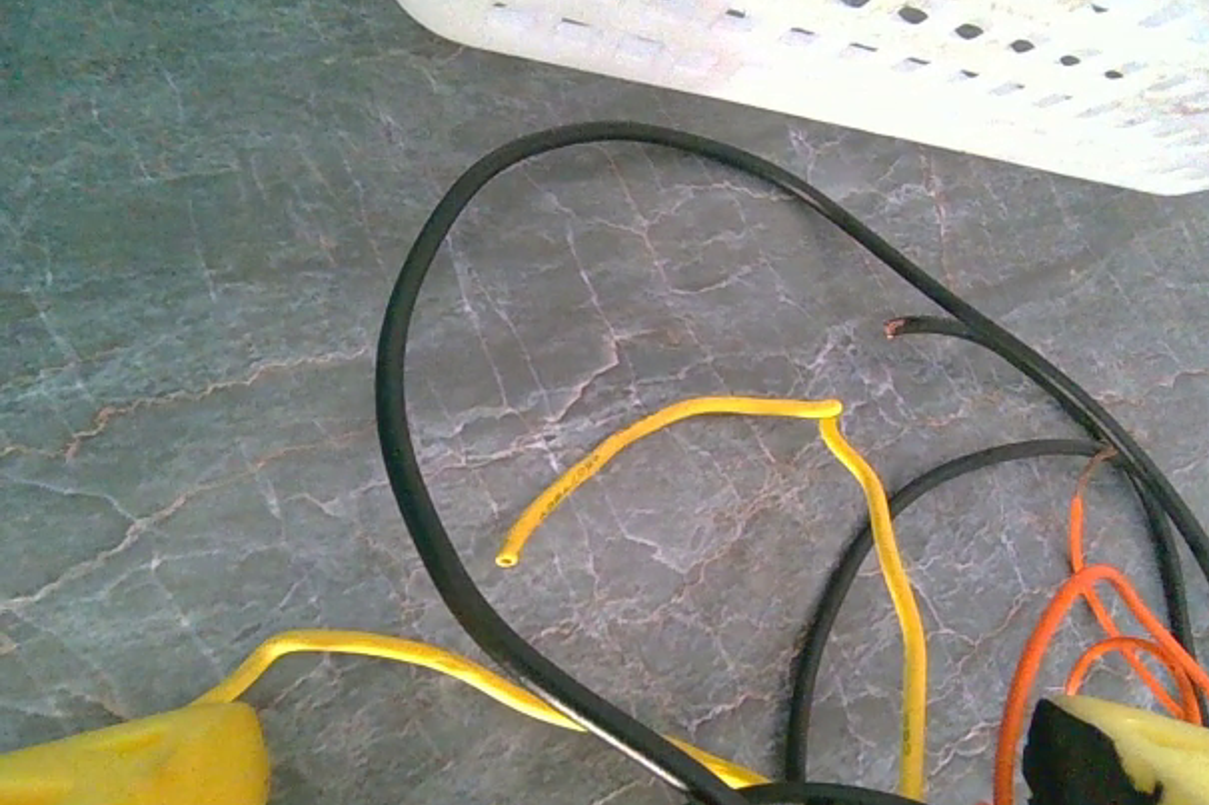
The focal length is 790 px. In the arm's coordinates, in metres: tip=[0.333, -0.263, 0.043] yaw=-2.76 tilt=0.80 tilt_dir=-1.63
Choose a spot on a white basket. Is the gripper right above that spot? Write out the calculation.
White basket: pixel (1116, 76)
Going straight down, the gripper lands at: (624, 736)
Error right in the image ≈ 0.076 m
Error up in the image ≈ 0.100 m
Image right, in the arm's axes = (cos(yaw), sin(yaw)) = (cos(-2.76), sin(-2.76)) = (-0.928, -0.372)
Image up, in the arm's axes = (-sin(yaw), cos(yaw)) = (0.372, -0.928)
Move = error right × image right + error up × image up = 0.076 × (-0.928, -0.372) + 0.100 × (0.372, -0.928) = (-0.033, -0.121) m
New position = tip + move = (0.333, -0.263) + (-0.033, -0.121) = (0.300, -0.384) m
Distance to move = √((-0.033)² + (-0.121)²) = 0.125 m
Lined up (within 0.02 m)? 0.125 ≥ 0.02, so no
